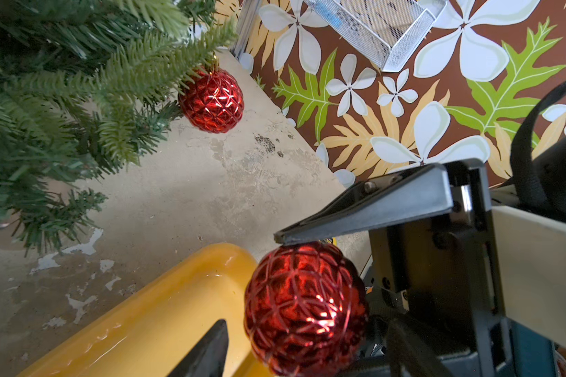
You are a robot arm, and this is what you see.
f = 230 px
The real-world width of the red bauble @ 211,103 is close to 5 cm.
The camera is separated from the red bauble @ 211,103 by 20 cm.
